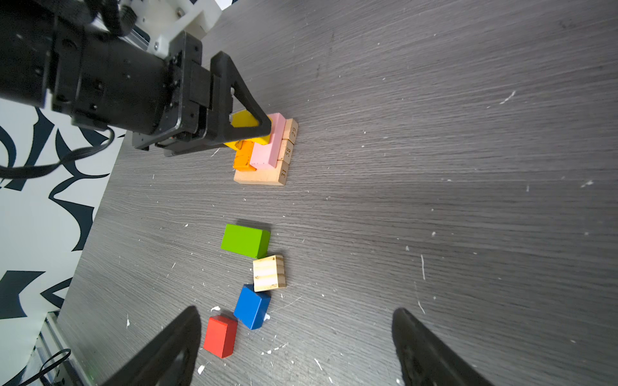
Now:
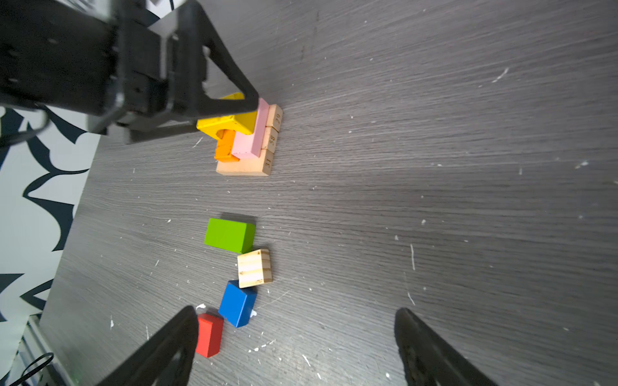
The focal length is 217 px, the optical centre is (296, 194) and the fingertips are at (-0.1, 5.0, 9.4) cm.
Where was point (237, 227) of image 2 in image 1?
[252, 233]
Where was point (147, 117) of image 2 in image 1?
[184, 141]
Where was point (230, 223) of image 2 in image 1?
[246, 229]
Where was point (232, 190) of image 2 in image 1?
[248, 198]
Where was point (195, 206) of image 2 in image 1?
[212, 212]
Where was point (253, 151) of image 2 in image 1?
[270, 162]
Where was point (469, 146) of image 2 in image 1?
[478, 163]
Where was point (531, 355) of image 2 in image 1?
[539, 365]
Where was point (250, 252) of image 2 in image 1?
[265, 258]
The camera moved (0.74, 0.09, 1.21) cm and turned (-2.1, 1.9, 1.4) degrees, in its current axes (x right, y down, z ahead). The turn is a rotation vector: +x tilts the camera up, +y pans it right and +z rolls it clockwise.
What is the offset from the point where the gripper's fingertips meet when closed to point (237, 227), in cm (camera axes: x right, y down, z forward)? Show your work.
Same point in image 1: (252, 233)
Lens distortion: small
With the camera's turn undone = (252, 233) rotated by (2.1, -1.9, -1.4) degrees = (246, 226)
Parallax in x = 246 - 237 = 9 px, too small to triangulate
Depth ~ 22.8 cm
Right of the camera ~ -6.2 cm
Down from the camera ~ 3.3 cm
From the fingertips = (right, down, depth) - fingertips = (-6.2, 3.3, 22.8) - (-0.1, 5.0, 9.4) = (-6.1, -1.7, 13.4) cm
Between the fingers? no
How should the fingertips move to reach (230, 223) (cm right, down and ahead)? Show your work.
Same point in image 1: (246, 229)
Lens distortion: small
With the camera's turn undone = (246, 229) rotated by (2.1, -1.9, -1.4) degrees = (239, 222)
Parallax in x = 239 - 230 = 9 px, too small to triangulate
Depth ~ 23.5 cm
Right of the camera ~ -7.1 cm
Down from the camera ~ 2.9 cm
From the fingertips = (right, down, depth) - fingertips = (-7.1, 2.9, 23.5) - (-0.1, 5.0, 9.4) = (-7.0, -2.1, 14.1) cm
Between the fingers? no
